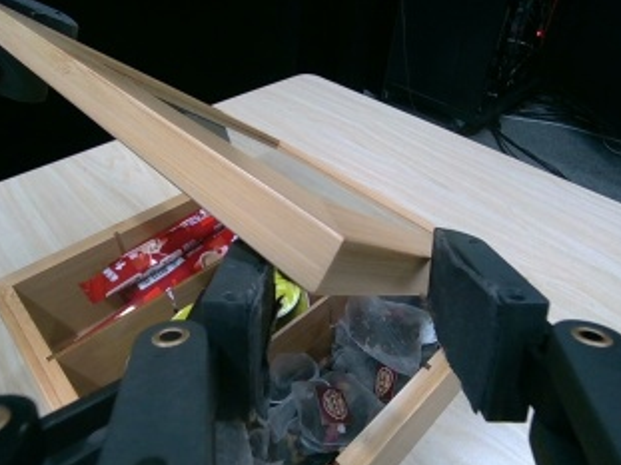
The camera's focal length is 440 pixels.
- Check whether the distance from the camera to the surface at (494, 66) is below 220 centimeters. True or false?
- true
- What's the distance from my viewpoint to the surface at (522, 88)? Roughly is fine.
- 198 centimeters
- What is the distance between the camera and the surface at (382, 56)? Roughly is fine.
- 178 centimeters
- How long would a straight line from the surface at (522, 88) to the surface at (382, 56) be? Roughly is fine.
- 71 centimeters
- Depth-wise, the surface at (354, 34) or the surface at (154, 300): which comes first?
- the surface at (154, 300)
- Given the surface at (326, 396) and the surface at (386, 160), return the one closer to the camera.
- the surface at (326, 396)
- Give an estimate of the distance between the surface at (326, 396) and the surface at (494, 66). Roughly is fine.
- 183 centimeters
